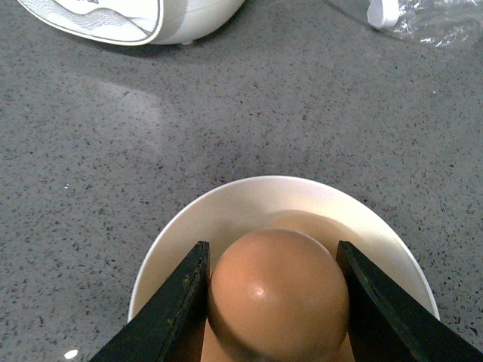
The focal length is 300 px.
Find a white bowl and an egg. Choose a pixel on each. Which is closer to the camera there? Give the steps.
White bowl: pixel (240, 207), depth: about 14.7 cm
Egg: pixel (279, 294), depth: about 7.3 cm
Compare the depths: 7.3 < 14.7
Closer to the camera: egg
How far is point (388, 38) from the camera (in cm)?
29.2
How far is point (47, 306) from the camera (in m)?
0.158
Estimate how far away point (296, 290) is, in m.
0.073
